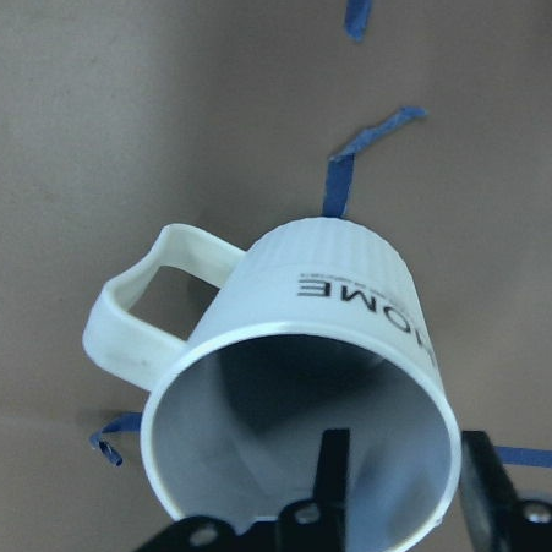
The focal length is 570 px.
<question>how much do we translate the arm in the plane perpendicular to the gripper's axis to target the cup at pixel (309, 344)</question>
<answer>Left by 4 cm, up by 1 cm</answer>
